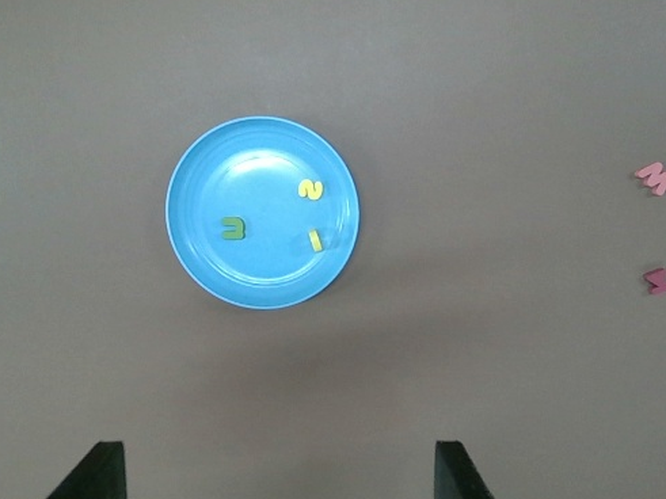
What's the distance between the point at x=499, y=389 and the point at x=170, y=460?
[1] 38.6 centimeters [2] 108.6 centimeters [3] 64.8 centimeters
[1] 38.6 centimeters
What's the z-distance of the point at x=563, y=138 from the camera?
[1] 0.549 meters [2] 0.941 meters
[1] 0.549 meters
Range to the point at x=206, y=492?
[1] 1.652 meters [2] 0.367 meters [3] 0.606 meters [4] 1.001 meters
[3] 0.606 meters
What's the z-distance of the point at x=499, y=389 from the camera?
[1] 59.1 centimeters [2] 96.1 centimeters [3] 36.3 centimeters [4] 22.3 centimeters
[1] 59.1 centimeters
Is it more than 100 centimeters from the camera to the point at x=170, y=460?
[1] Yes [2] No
[2] No
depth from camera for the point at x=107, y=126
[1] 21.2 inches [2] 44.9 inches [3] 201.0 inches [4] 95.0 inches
[1] 21.2 inches
